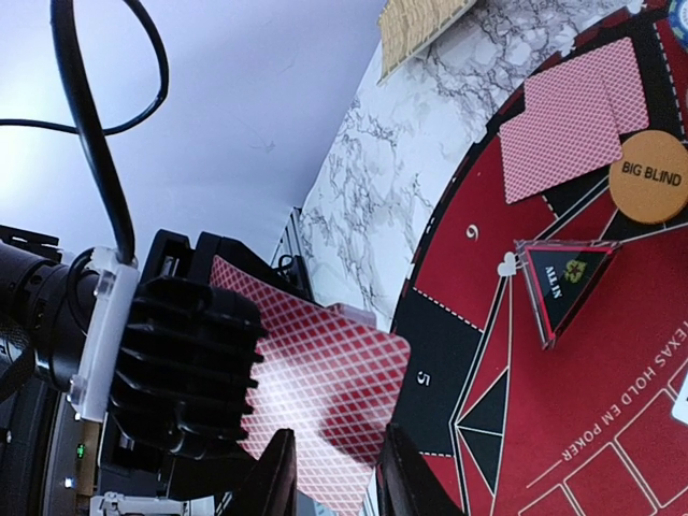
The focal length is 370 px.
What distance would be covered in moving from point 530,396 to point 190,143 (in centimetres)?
57.2

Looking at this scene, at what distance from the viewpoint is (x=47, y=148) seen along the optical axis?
1.586ft

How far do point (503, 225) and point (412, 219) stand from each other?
0.11m

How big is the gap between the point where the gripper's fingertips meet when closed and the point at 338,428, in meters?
0.006

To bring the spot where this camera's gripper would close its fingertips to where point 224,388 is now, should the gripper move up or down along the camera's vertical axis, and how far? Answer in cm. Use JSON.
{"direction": "up", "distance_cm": 2.8}

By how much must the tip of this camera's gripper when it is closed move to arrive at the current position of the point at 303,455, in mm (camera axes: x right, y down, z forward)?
(-11, 12, 14)

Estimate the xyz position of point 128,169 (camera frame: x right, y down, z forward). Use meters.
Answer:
(-0.352, -0.146, 0.554)

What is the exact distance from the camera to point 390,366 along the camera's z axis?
3.55 inches

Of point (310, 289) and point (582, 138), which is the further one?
point (310, 289)

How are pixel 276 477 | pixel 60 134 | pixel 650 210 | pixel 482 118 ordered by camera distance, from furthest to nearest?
pixel 60 134 → pixel 482 118 → pixel 650 210 → pixel 276 477

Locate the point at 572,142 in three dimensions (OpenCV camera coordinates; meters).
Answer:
(0.140, -0.066, 0.182)

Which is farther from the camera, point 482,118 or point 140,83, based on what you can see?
point 140,83

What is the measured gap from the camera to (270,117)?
1.822ft

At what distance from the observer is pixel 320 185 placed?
0.57 m

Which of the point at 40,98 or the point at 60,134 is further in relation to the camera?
the point at 60,134

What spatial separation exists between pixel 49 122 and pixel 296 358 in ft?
2.03

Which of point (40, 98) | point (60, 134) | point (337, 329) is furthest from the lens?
point (60, 134)

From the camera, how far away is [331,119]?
576mm

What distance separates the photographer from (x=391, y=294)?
0.34m

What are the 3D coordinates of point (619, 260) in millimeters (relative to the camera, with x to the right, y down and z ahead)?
(142, 3, 148)

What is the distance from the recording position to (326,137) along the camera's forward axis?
59.5 cm

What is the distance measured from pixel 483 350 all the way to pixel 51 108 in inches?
25.95

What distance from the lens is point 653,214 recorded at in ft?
0.43

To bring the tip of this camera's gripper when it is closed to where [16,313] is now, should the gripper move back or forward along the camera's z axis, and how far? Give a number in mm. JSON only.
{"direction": "forward", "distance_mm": 20}

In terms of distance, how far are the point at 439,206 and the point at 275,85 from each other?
0.36 metres

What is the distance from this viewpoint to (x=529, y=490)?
0.16 m

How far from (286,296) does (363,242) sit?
0.988 feet
